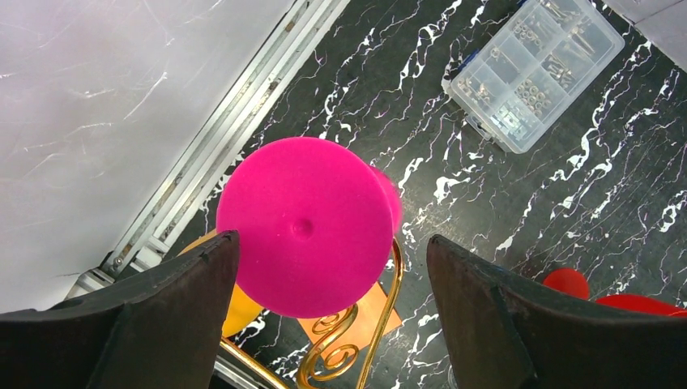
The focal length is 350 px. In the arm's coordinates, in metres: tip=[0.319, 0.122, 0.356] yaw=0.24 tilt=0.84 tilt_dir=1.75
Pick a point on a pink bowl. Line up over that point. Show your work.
Pink bowl: at (304, 204)
Spot straight below the gripper: (331, 239)
Offset right in the picture ≈ -0.012 m
Offset up in the picture ≈ 0.015 m
Picture right, in the arm's axes = (cos(yaw), sin(yaw)) = (cos(0.24), sin(0.24)) = (0.971, 0.238)
Picture up, in the arm's axes = (-sin(yaw), cos(yaw)) = (-0.238, 0.971)
Move = offset right × picture right + offset up × picture up = -0.012 × (0.971, 0.238) + 0.015 × (-0.238, 0.971) = (-0.015, 0.012) m
Target = tip + move = (0.319, 0.122) + (-0.015, 0.012) = (0.304, 0.134) m
Distance to move = √((-0.015)² + 0.012²) = 0.019 m
Lined up before the move (within 0.02 m)? 0.019 < 0.02, so yes
